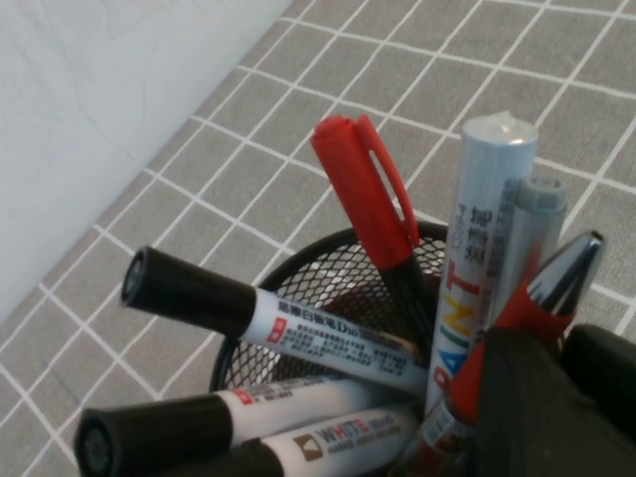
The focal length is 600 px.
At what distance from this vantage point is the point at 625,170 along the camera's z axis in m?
0.257

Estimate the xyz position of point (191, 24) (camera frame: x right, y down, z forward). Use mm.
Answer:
(-77, -142, 388)

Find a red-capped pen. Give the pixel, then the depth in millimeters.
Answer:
(365, 189), 145 millimeters

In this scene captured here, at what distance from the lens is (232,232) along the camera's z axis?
0.331 metres

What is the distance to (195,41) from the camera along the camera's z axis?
39.4 centimetres

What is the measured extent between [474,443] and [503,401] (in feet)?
0.156

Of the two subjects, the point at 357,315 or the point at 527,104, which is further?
the point at 527,104

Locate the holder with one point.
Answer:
[328,266]

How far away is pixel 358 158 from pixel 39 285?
294 mm

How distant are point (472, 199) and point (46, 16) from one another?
29.3cm

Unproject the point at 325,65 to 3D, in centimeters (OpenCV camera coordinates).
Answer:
(0.8, -11.3, 37.7)

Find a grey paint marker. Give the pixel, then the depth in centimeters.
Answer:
(479, 249), 12.5 centimeters

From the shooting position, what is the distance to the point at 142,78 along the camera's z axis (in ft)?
1.239

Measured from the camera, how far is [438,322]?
0.143 meters

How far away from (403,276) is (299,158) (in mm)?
198

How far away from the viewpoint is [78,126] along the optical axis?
0.360m

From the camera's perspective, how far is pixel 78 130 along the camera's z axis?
1.184 ft

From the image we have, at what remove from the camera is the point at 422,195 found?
0.962ft

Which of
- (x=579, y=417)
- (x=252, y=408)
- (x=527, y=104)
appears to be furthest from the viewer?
(x=527, y=104)
